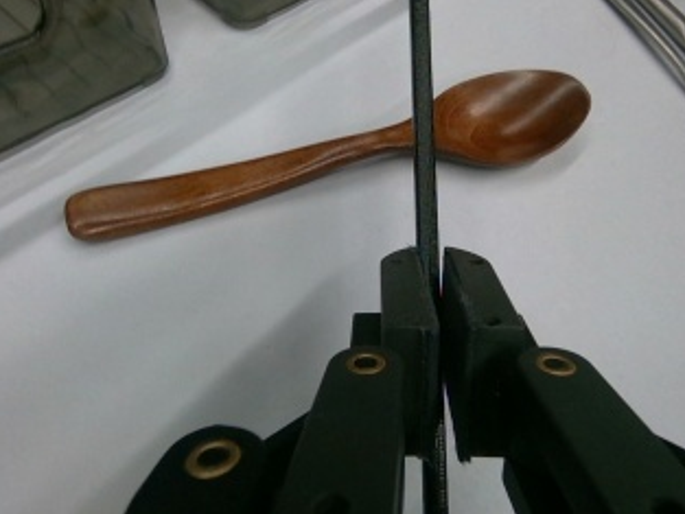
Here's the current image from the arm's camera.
the point at (254, 418) depth value ... 0.13m.
range to the point at (502, 394) ... 0.08m.
Euclidean the point at (502, 394)–the point at (648, 171) ... 0.16m.
the point at (550, 357) to the point at (475, 71) dist ... 0.17m.
farther of the point at (648, 171) and the point at (550, 357) ... The point at (648, 171).
depth to the point at (475, 71) ... 0.20m.
camera range to the point at (200, 232) ... 0.15m.
